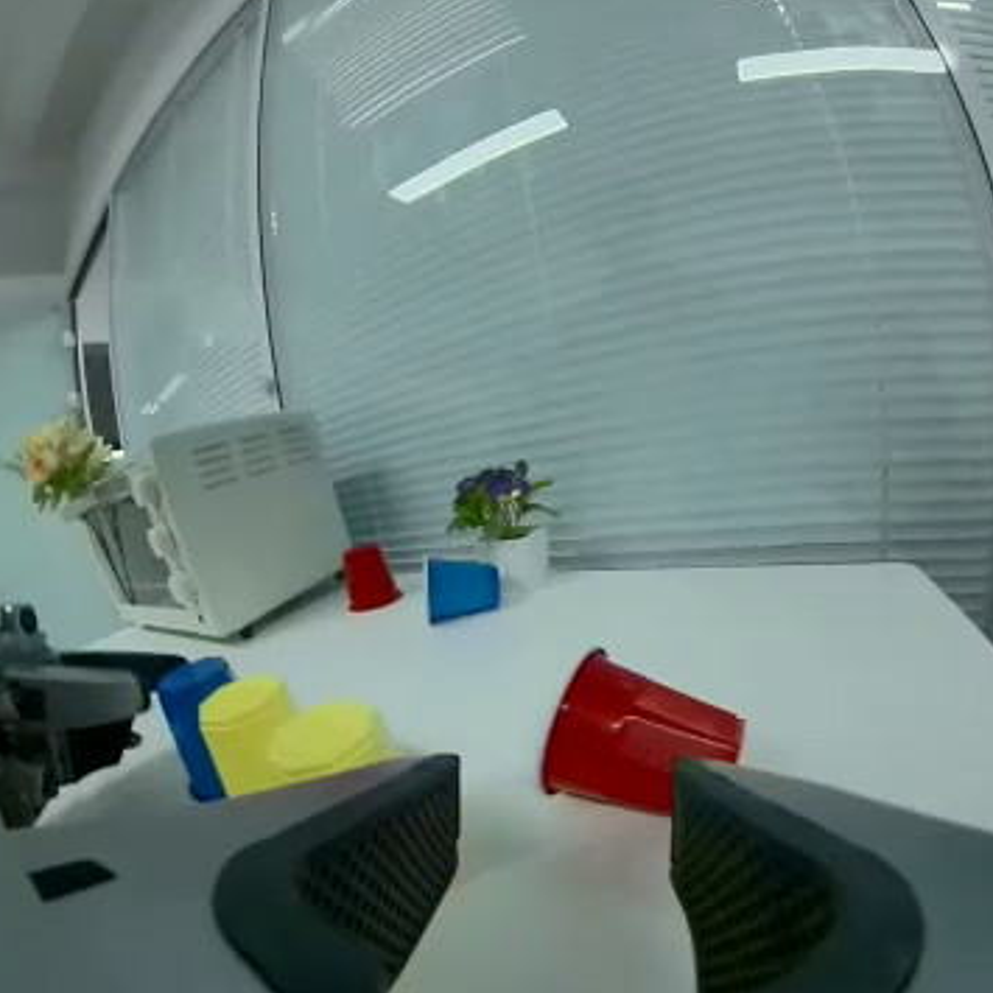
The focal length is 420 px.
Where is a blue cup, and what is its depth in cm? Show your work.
Location: (460, 591)
Edges: (429, 591), (499, 591)
Apparent size = 499 - 429 = 70 px
True size: about 7.2 cm
Depth = focal length * true size / apparent size = 420 * 7.2 / 70 = 43.2 cm
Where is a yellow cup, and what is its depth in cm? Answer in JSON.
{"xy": [328, 739], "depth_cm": 14.3}
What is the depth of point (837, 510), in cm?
42.3
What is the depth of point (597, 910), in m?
0.137
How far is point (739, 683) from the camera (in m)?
0.265
